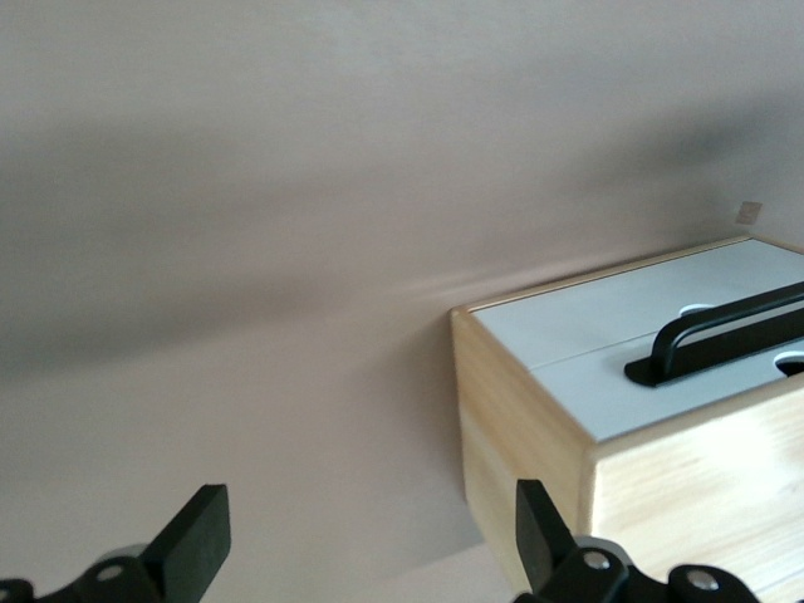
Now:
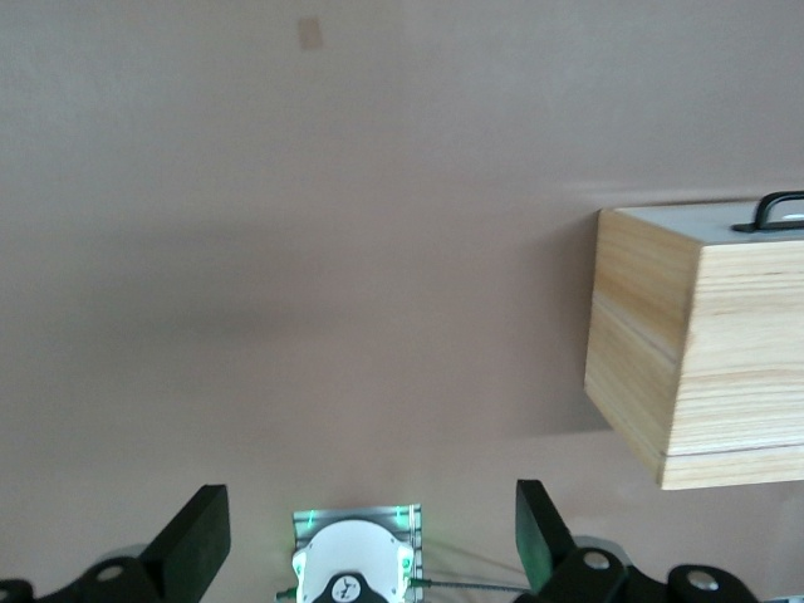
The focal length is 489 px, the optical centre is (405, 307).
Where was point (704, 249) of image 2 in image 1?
[596, 462]
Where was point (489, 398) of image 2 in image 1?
[351, 550]
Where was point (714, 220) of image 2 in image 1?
[596, 341]
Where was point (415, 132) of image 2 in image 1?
[141, 259]
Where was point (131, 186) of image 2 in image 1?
out of view
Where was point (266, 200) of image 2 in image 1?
out of view
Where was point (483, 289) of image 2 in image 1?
[310, 438]
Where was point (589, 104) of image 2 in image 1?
[412, 175]
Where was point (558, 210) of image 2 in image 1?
[394, 321]
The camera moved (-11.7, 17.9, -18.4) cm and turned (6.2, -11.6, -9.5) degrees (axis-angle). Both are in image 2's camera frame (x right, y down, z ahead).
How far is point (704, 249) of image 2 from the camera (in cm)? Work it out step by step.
Match in image 1: (596, 462)
Lens distortion: small
Without the rotation = (596, 462) rotated by (-6.2, 11.6, 9.5) degrees = (695, 587)
Disparity in y = 587 - 249 = 338 px
Pixels from centre = 587 - 307 = 280 px
Depth = (focal length * move down - pixels from centre * move ahead) / disparity = (489 * 17.9 - 280 * (-18.4)) / 338 = (8753.1 - (-5152)) / 338 = 13905.1 / 338 = 41.1 cm
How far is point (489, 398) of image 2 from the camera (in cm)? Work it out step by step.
Match in image 1: (351, 550)
Lens distortion: small
Without the rotation = (351, 550) rotated by (-6.2, 11.6, 9.5) degrees = (404, 612)
Disparity in y = 612 - 398 = 214 px
Pixels from centre = 612 - 307 = 305 px
Depth = (focal length * move down - pixels from centre * move ahead) / disparity = (489 * 17.9 - 305 * (-18.4)) / 214 = (8753.1 - (-5612)) / 214 = 14365.1 / 214 = 67.1 cm
